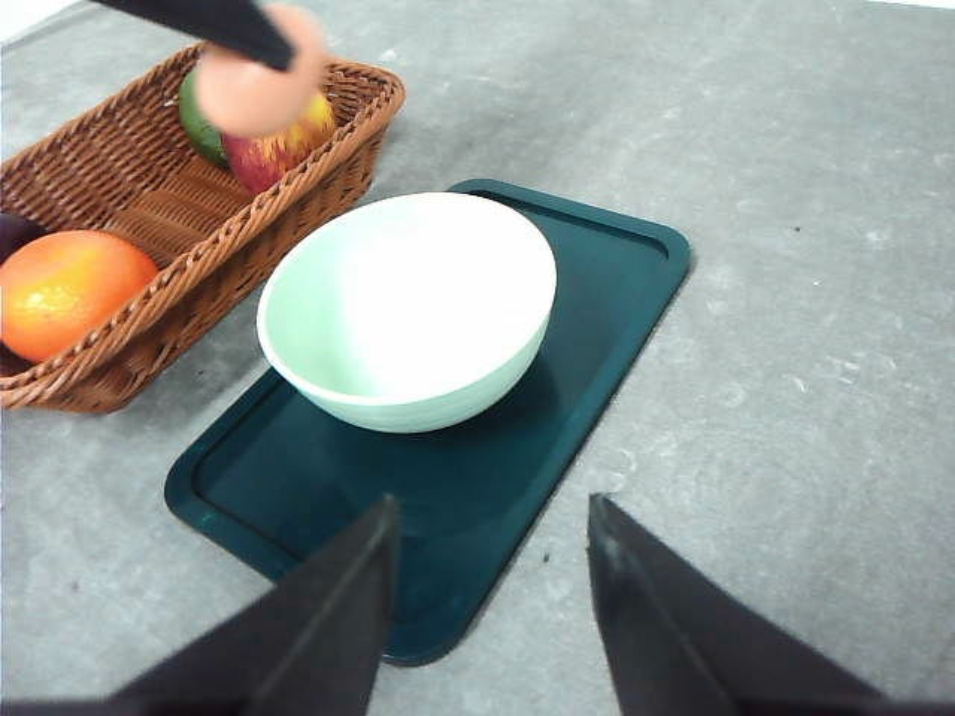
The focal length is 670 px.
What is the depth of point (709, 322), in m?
0.348
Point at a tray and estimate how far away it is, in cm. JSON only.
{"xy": [279, 473], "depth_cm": 31.8}
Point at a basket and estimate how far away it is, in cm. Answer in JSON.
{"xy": [121, 172], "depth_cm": 45.5}
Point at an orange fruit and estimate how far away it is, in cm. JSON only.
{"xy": [67, 279], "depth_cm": 32.3}
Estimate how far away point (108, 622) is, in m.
0.284
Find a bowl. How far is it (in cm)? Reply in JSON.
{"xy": [403, 316], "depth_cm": 35.5}
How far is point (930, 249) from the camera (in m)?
0.360
